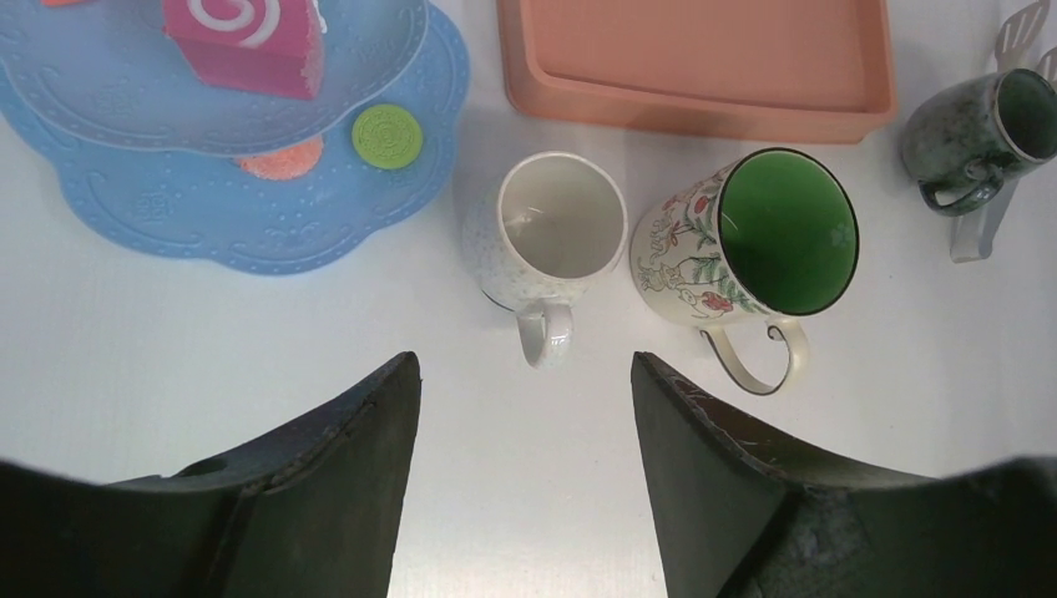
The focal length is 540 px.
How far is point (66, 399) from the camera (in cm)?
29.6
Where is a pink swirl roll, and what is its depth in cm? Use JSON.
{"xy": [242, 37], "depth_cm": 21.5}
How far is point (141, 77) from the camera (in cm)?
23.7
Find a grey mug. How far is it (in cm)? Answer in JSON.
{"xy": [986, 125], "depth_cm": 41.7}
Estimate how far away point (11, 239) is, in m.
0.299
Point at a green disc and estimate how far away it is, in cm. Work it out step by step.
Pixel: (387, 128)
Endpoints: (352, 137), (423, 137)
Size in pixels = 423 - 352 = 71 px
Physical size: about 4.6 cm
Distance from the camera = focal length * physical size / size in pixels = 540 * 4.6 / 71 = 35.0 cm
